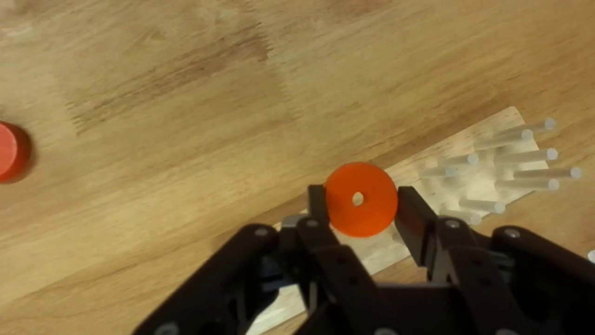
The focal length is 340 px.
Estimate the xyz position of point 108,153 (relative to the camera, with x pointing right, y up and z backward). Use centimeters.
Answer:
(-12.0, 1.0, -21.4)

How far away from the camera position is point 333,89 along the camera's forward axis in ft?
0.740

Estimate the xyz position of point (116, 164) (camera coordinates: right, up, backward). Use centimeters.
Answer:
(-11.4, 0.3, -21.4)

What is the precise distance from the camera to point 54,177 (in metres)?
0.212

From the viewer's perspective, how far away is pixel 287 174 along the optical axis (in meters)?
0.220

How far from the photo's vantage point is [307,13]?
0.228 metres

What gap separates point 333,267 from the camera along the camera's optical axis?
0.094m

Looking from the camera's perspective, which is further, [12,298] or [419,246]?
[12,298]

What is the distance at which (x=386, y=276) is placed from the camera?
21.9 centimetres

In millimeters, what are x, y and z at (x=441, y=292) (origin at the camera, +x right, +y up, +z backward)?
(39, -34, -94)

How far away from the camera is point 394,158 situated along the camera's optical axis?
8.83 inches

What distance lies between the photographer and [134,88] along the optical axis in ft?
0.716

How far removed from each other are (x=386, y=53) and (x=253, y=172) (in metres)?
0.120

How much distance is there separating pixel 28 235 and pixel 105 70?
0.111m

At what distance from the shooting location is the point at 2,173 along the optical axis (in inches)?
7.87

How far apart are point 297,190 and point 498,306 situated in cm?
15.0

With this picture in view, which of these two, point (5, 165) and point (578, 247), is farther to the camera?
point (578, 247)

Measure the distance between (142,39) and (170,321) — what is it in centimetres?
19.8

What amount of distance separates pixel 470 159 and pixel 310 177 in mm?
93

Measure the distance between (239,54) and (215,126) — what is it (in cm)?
5.0

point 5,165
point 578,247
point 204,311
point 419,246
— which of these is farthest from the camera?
point 578,247

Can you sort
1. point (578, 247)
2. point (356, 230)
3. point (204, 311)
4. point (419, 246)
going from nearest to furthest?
point (204, 311) → point (419, 246) → point (356, 230) → point (578, 247)

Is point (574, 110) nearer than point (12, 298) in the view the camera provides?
No
